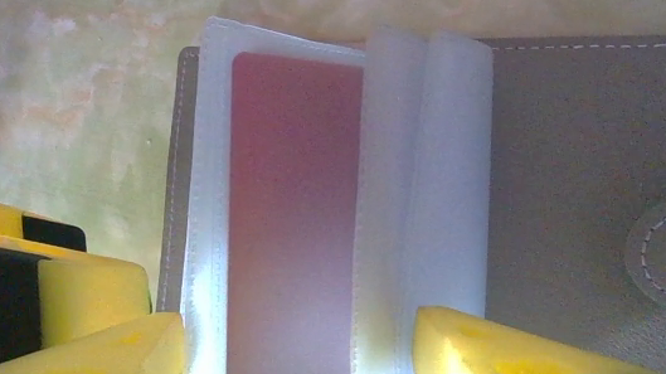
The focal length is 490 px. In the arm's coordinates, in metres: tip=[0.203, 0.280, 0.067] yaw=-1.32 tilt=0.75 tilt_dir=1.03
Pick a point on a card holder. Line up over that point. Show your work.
Card holder: pixel (589, 166)
Spot straight below the gripper: (307, 330)
Gap right in the image: about 0.047 m
Gap up in the image: about 0.030 m
Image right, in the arm's axes = (cos(yaw), sin(yaw)) = (cos(-1.32), sin(-1.32)) = (0.248, -0.969)
Image up, in the arm's axes = (-sin(yaw), cos(yaw)) = (0.969, 0.248)
Move = gap right * image right + gap up * image up = 0.047 * (0.248, -0.969) + 0.030 * (0.969, 0.248) = (0.041, -0.038) m
New position = tip + move = (0.203, 0.280) + (0.041, -0.038) = (0.244, 0.242) m
Length of the move = sqrt(0.041^2 + (-0.038)^2) = 0.056 m
Lined up already (within 0.02 m)? 0.056 >= 0.02, so no
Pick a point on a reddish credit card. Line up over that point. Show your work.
Reddish credit card: pixel (293, 256)
Spot straight below the gripper: (307, 330)
Gap right in the image: about -0.002 m
Gap up in the image: about 0.014 m
Image right, in the arm's axes = (cos(yaw), sin(yaw)) = (cos(-1.32), sin(-1.32)) = (0.248, -0.969)
Image up, in the arm's axes = (-sin(yaw), cos(yaw)) = (0.969, 0.248)
Move = gap right * image right + gap up * image up = -0.002 * (0.248, -0.969) + 0.014 * (0.969, 0.248) = (0.013, 0.005) m
New position = tip + move = (0.203, 0.280) + (0.013, 0.005) = (0.216, 0.285) m
Length of the move = sqrt(0.013^2 + 0.005^2) = 0.014 m
Lined up already (within 0.02 m)? 0.014 < 0.02, so yes
